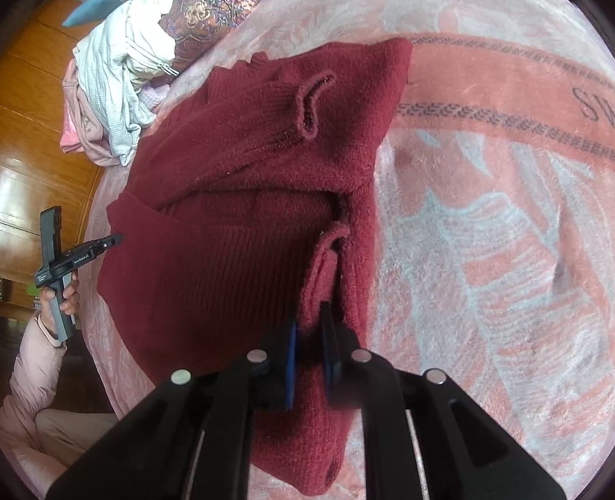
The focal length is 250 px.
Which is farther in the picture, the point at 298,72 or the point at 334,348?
the point at 298,72

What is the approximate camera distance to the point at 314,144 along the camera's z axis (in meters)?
0.15

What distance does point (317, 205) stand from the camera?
0.522ft

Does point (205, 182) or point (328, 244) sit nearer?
point (328, 244)

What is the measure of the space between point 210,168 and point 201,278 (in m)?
0.10

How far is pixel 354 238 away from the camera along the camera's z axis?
0.439ft

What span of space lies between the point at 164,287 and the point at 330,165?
0.20 meters

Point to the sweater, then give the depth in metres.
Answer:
(246,168), 0.179 metres

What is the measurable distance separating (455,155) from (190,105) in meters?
0.38

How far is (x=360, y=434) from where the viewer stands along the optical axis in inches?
4.67

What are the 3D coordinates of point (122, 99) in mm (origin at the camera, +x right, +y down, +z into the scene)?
(-414, -337, 351)

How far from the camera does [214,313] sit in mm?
181

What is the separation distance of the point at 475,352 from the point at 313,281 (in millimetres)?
100

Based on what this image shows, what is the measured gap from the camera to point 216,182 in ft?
0.65

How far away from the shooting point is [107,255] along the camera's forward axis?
30.2 centimetres

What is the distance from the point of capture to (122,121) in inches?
15.01

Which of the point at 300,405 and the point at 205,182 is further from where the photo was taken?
the point at 205,182

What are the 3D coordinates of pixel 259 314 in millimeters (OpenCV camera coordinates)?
(-33, 44, 162)
